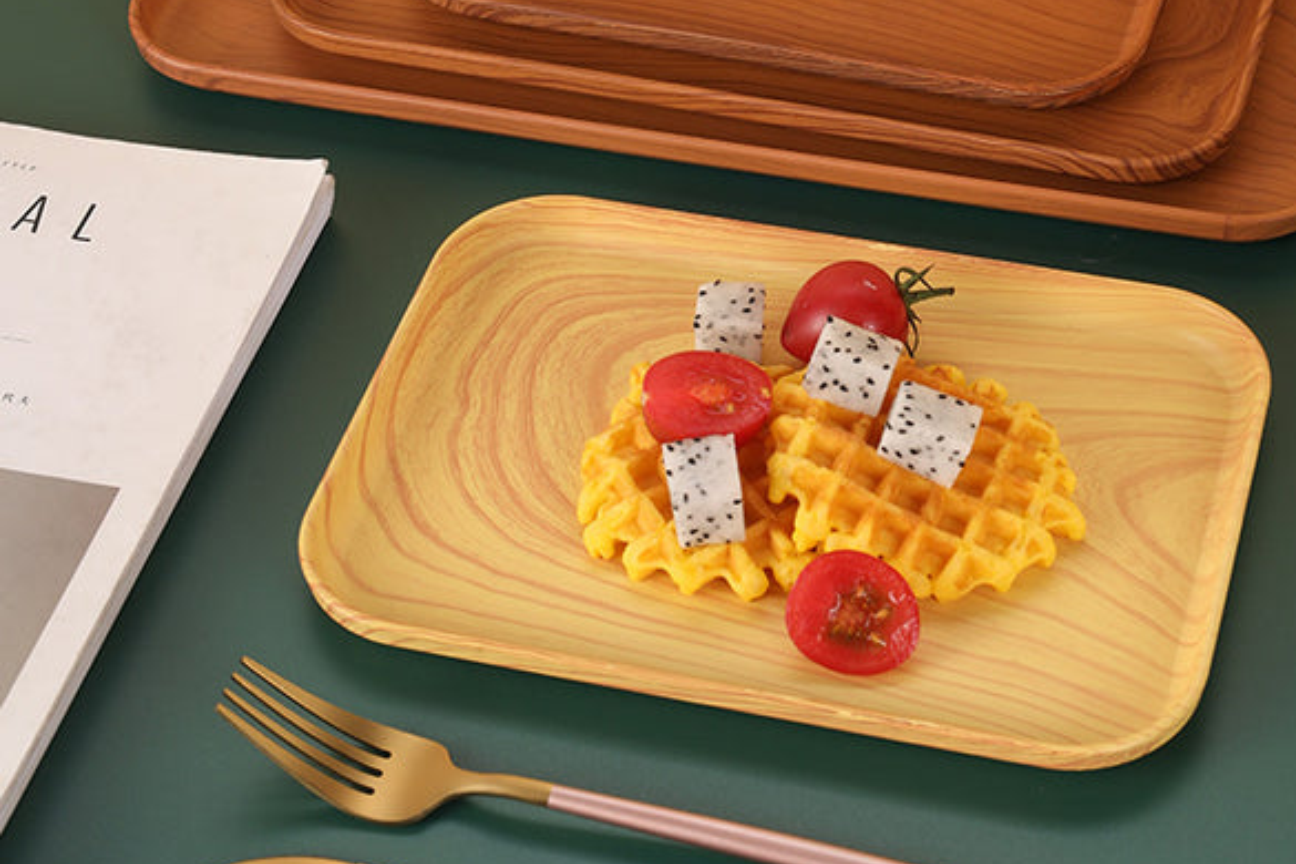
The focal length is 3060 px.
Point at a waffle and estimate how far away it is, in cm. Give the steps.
Location: (918, 508)
Edges: (767, 459), (1084, 521)
Size in pixels = sqrt((1084 - 767)^2 + (521 - 459)^2) = 323 px
Actual size: about 8.1 cm
Depth = focal length * actual size / size in pixels = 3060 * 8.1 / 323 = 76.7 cm
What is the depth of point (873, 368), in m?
0.776
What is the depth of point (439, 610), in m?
0.771
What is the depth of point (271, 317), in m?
0.852
